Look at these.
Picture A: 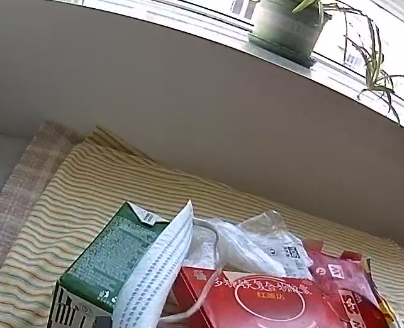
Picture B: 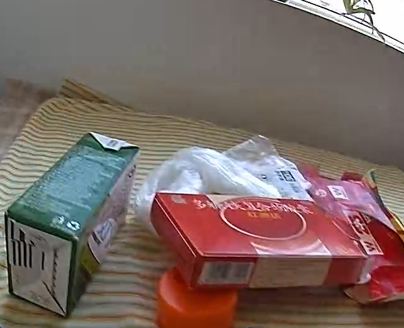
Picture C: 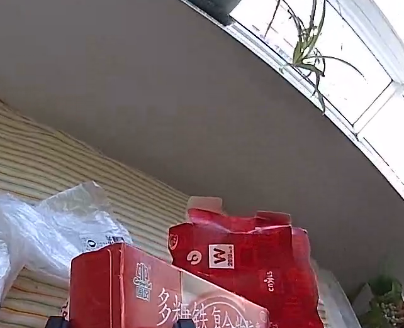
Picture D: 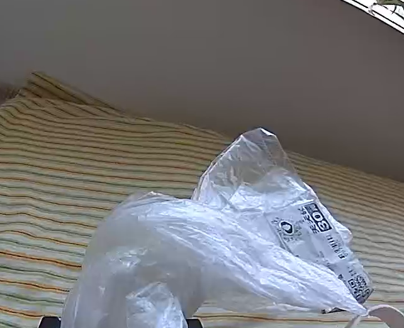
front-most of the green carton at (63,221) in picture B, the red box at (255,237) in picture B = the green carton
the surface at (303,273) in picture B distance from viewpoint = 22 centimeters
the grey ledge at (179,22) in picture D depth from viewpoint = 35 centimeters
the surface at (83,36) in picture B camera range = 44 centimeters
